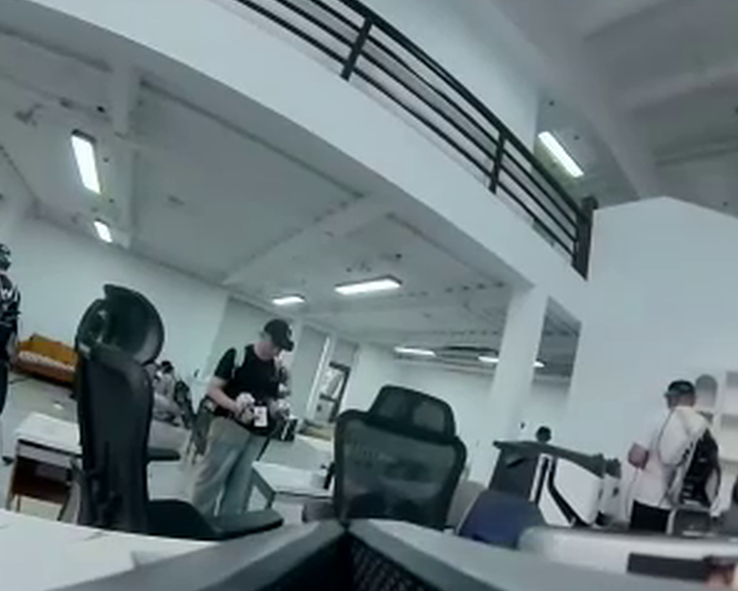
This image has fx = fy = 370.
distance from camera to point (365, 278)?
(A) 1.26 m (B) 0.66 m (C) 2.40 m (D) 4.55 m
D

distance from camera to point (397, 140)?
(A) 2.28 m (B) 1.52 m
A

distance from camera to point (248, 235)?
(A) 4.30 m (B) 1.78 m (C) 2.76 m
A

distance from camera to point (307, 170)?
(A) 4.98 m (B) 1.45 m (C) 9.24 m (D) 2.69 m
D

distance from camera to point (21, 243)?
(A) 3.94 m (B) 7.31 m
A

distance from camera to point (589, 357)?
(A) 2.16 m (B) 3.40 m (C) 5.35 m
B

